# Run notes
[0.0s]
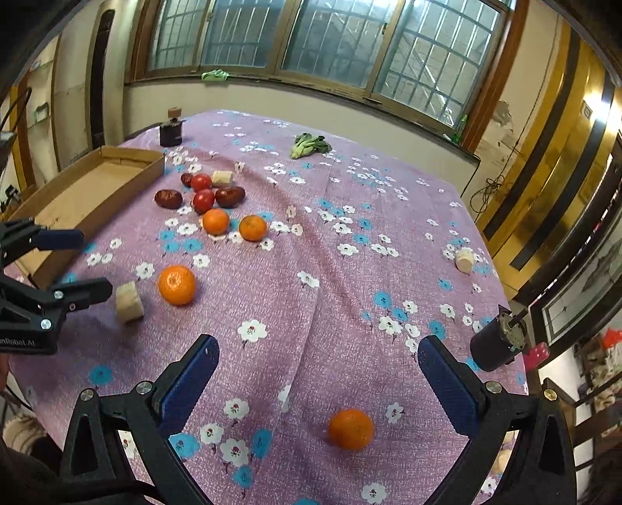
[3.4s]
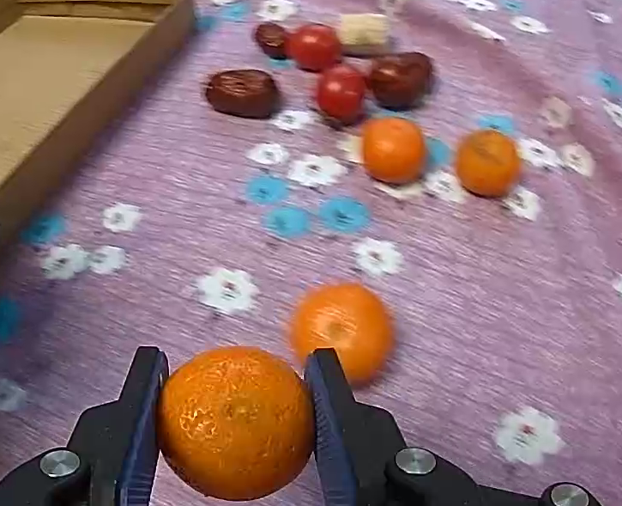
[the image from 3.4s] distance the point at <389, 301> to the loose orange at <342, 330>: 4 cm
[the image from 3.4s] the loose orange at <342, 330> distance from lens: 18 cm
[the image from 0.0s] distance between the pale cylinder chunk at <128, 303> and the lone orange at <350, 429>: 20 cm
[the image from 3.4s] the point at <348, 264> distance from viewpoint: 23 cm
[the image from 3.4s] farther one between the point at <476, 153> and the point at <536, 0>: the point at <536, 0>
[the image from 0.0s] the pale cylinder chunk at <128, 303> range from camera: 15 cm
